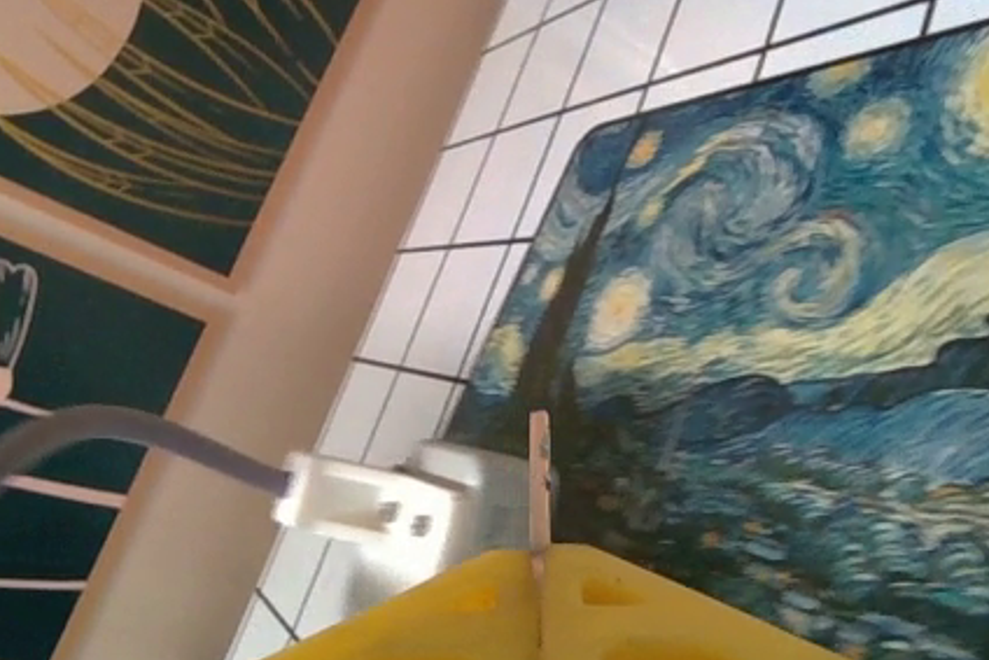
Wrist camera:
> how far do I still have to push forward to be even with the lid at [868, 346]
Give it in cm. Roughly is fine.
approximately 12 centimetres
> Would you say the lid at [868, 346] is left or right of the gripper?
right
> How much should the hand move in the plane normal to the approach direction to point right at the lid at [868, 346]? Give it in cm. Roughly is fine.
right 8 centimetres; down 5 centimetres
